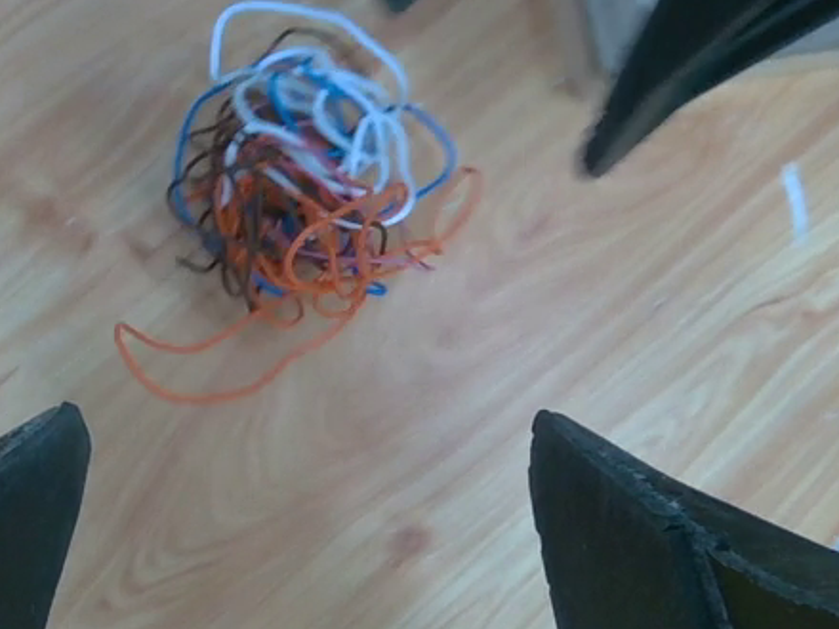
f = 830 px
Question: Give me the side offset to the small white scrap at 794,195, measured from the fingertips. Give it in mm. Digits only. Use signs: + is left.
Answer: -196

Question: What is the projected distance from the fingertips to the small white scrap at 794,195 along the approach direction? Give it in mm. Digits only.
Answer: 172

